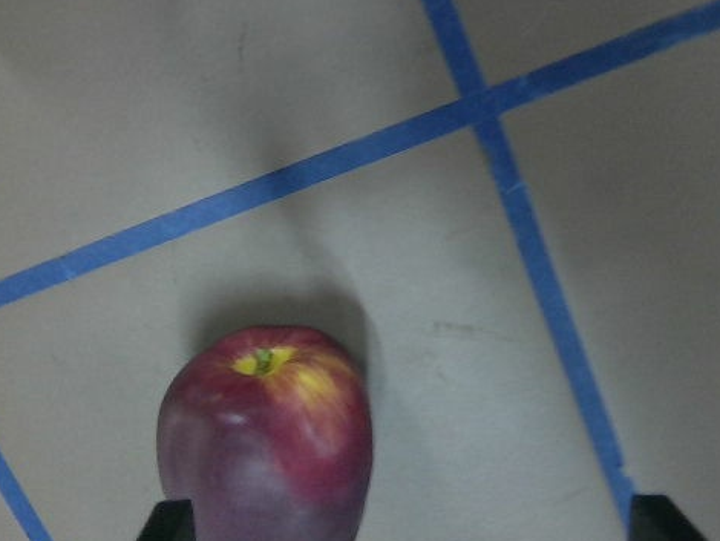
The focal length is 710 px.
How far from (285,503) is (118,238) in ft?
0.38

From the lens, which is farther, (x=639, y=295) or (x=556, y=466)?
(x=556, y=466)

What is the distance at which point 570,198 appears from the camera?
251 mm

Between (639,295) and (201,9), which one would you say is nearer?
(201,9)

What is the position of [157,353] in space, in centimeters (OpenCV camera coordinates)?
(-7.8, 3.2, 27.4)

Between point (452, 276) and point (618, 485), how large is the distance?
107 mm

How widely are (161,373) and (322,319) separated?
0.221 ft

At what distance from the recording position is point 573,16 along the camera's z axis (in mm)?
234

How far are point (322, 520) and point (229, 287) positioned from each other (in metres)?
0.09

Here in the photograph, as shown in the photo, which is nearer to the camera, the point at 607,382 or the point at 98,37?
the point at 98,37

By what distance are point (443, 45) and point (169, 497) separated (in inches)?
7.09

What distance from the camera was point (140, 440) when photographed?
285mm

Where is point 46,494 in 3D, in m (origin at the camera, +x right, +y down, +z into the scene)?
(-0.130, 0.093, 0.294)

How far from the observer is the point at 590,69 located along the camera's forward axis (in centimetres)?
23.8

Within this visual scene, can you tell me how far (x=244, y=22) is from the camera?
239 millimetres

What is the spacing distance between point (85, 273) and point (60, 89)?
2.66 inches

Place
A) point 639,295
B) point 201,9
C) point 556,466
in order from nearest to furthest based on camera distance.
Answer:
point 201,9 → point 639,295 → point 556,466

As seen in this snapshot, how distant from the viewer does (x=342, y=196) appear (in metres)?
0.25

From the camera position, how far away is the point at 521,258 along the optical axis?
10.14 inches

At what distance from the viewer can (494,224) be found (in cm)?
25.5

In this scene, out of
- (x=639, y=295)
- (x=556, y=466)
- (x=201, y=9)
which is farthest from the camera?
(x=556, y=466)

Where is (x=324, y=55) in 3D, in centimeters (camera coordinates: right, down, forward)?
(-1.2, -7.3, 24.1)

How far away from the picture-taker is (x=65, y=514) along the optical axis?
0.30 metres
